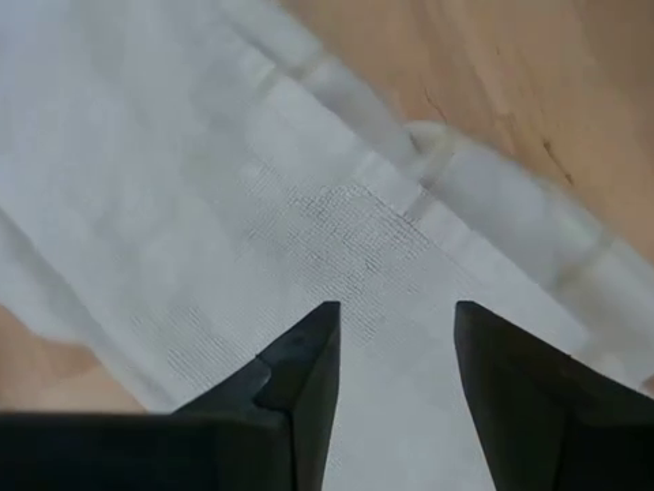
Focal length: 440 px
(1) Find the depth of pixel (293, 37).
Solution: About 20.3 centimetres from the camera.
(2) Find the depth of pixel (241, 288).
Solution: About 21.2 centimetres from the camera.
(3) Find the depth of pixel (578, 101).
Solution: About 18.8 centimetres from the camera.
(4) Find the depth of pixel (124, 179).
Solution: About 21.6 centimetres from the camera.
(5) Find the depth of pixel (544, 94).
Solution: About 19.0 centimetres from the camera.
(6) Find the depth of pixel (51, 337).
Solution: About 22.5 centimetres from the camera.
